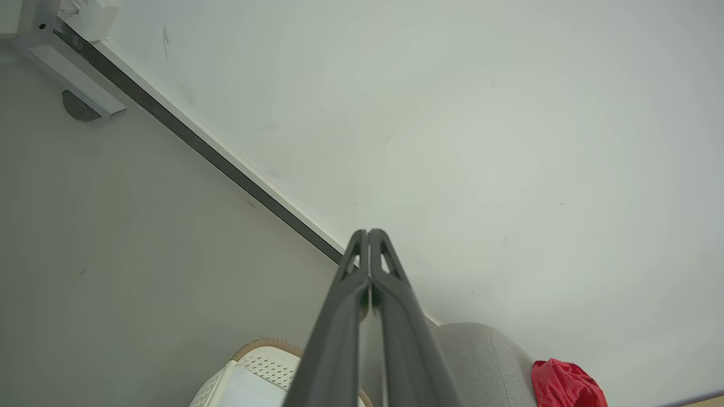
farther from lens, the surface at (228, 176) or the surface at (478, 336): the surface at (228, 176)
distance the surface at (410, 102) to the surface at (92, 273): 64.0 centimetres
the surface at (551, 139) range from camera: 58.8 centimetres
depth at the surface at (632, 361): 101.2 centimetres
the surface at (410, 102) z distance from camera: 57.4 centimetres
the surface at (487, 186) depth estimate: 66.7 centimetres
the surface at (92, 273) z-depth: 41.0 centimetres
